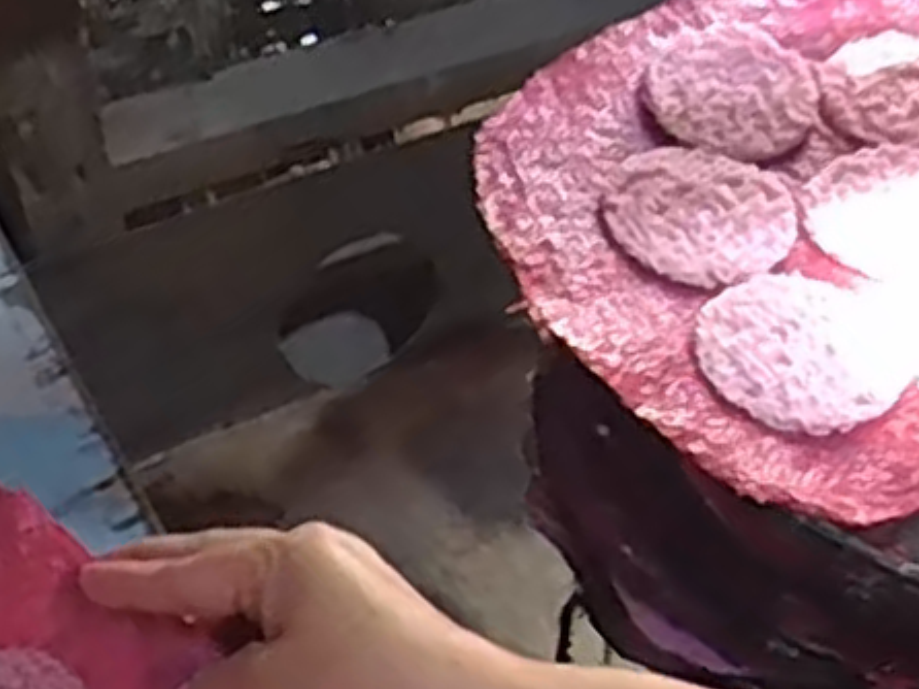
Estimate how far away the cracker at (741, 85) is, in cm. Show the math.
Edge pixels: (640, 93), (820, 93)
True size ≈ 8.0 cm
Size in the image = 820 - 640 = 180 px
Focal length ≈ 1360 px
Depth = focal length · true size / size in the image = 1360 · 8.0 / 180 = 60.4 cm
